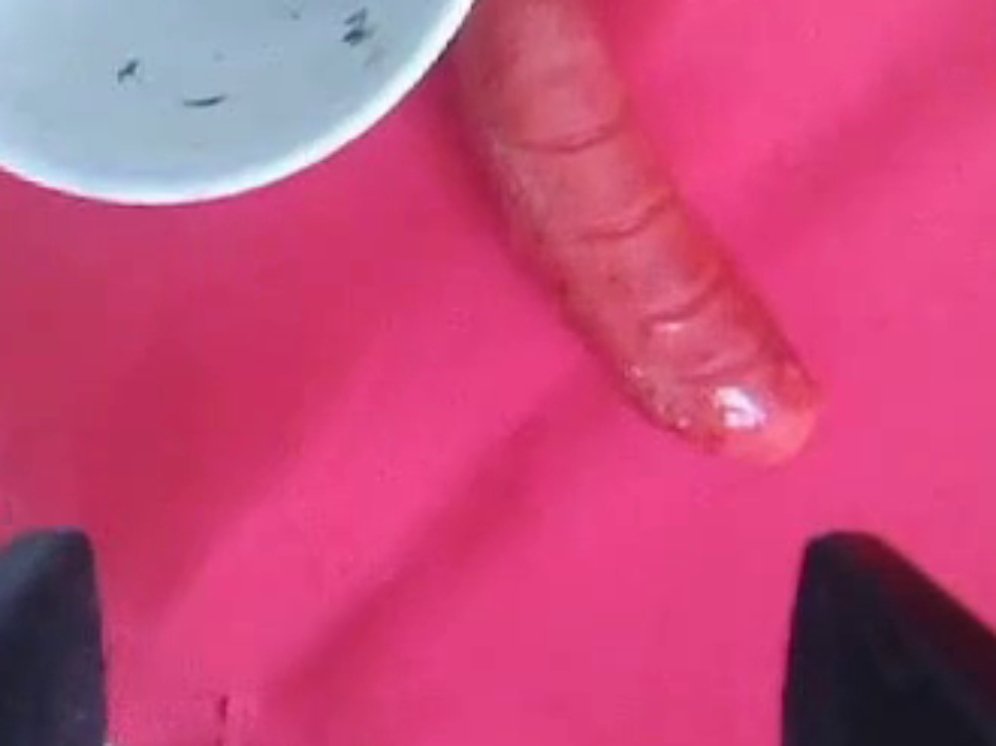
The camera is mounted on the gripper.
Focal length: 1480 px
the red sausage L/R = right
